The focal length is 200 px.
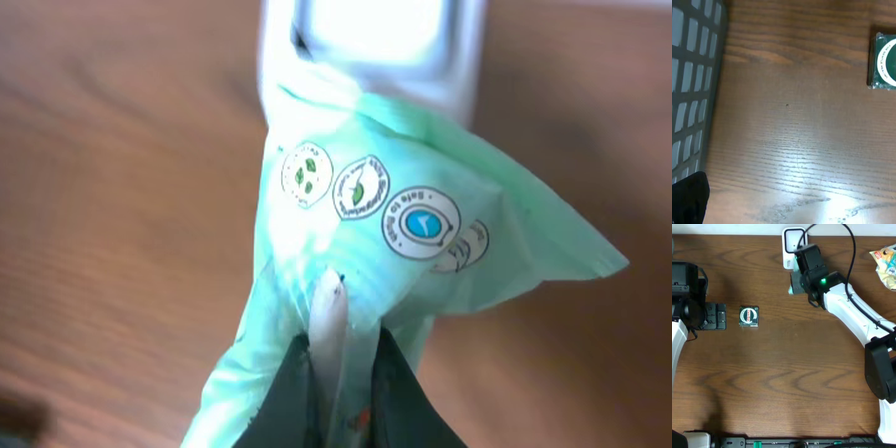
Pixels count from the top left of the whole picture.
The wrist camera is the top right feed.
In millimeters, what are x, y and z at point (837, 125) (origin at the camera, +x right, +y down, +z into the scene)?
(72, 19, 264)

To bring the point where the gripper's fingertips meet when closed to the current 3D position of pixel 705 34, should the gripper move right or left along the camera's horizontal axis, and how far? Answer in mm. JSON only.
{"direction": "left", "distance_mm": 88}

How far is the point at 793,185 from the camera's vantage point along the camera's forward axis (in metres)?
0.28

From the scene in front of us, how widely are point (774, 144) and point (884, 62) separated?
0.17 meters

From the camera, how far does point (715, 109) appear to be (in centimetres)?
28.8

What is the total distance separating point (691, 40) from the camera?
18.7 cm

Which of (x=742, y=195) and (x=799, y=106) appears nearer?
(x=799, y=106)

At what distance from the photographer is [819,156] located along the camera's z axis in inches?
10.71

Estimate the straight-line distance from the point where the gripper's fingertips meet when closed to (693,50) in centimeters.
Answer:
16.5

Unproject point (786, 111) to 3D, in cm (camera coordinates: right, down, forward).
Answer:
(0.4, 0.0, 27.3)

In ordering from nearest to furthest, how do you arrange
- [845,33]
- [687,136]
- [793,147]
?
1. [687,136]
2. [845,33]
3. [793,147]

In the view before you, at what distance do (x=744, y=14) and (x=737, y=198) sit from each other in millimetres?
253

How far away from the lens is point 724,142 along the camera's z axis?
0.29 metres

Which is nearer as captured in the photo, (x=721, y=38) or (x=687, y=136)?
(x=687, y=136)

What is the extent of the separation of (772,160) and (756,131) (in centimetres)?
4.6

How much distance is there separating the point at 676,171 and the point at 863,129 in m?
0.22

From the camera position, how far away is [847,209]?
0.896 feet

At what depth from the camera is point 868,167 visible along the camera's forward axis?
263 millimetres

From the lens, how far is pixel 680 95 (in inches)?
7.38

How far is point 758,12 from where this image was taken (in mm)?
266

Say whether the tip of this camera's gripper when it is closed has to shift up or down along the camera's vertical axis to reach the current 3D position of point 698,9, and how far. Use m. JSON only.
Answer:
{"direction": "up", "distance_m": 0.126}

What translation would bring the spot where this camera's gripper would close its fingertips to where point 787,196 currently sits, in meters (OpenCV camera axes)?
(-0.003, 0.085, 0.190)

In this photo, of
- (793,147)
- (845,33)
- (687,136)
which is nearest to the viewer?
(687,136)

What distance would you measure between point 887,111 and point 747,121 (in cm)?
18.7

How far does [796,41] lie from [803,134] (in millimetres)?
122

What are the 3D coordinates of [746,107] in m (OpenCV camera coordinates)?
(-0.050, -0.006, 0.281)
